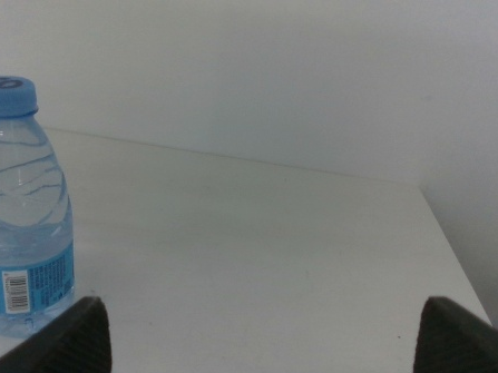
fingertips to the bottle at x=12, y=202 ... 8.6 inches.
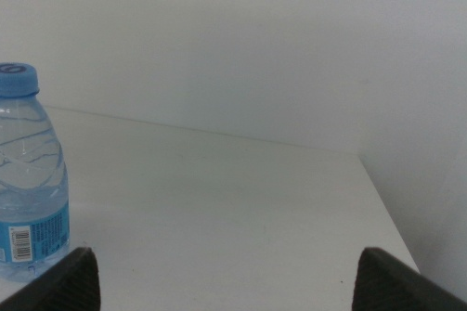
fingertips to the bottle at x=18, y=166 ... 8.6 inches.
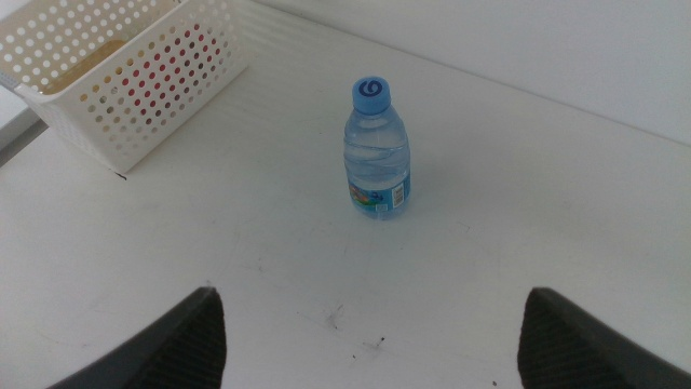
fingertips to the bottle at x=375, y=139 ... 12.9 inches.
